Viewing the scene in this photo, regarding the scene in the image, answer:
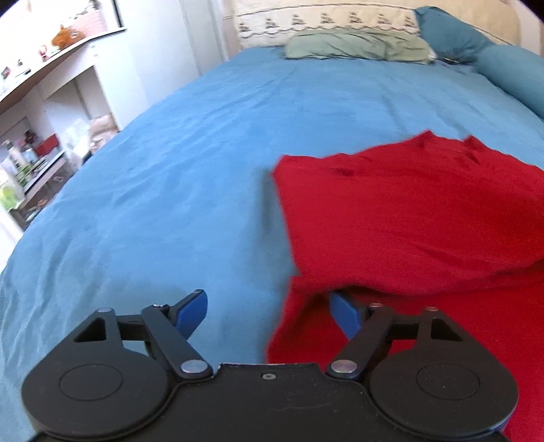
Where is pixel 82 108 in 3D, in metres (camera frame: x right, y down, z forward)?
(-0.741, -0.500, 0.686)

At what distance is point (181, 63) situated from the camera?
85.8 cm

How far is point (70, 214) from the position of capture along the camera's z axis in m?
0.300

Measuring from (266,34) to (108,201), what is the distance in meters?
1.310

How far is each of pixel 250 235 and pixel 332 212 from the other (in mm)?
73

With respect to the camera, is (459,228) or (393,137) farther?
(393,137)

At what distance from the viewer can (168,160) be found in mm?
343

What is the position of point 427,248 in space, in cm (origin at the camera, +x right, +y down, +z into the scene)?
(11.4, 0.9, 15.7)

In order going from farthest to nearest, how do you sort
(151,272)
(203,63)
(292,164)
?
(203,63), (292,164), (151,272)

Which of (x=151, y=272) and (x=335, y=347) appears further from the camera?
(x=151, y=272)

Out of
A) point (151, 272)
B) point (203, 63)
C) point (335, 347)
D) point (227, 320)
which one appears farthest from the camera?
point (203, 63)

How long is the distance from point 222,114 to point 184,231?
309 mm

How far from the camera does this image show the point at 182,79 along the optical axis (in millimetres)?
884

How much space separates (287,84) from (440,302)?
59.4 centimetres

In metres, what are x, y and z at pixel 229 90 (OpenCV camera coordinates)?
(-0.104, -0.367, 0.557)

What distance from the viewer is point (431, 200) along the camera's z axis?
19.6 cm

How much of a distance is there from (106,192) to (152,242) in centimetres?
16.9

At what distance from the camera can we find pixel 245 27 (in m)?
1.046

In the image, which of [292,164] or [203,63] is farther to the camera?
[203,63]

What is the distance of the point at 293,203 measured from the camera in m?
0.211

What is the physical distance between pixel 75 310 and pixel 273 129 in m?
0.354

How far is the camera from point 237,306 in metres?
0.173

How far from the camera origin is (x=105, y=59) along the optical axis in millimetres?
476
